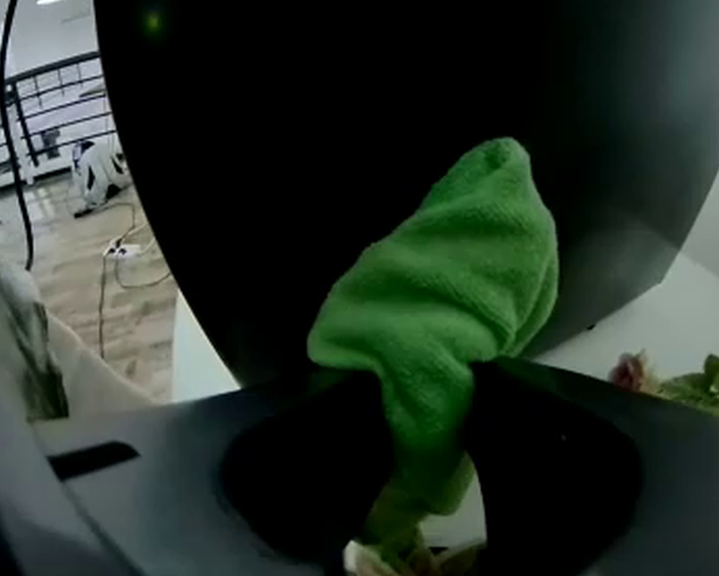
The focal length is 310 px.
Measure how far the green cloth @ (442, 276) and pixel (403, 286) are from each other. 0.5 in
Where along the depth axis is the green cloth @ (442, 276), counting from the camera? 3.3 in
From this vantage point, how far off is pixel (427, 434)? 3.7 in
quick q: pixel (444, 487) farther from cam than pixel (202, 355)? nope
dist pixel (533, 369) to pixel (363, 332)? 1.9 in
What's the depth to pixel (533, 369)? 3.1 in
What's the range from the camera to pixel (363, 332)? 3.6 in
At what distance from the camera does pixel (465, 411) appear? 3.6 in
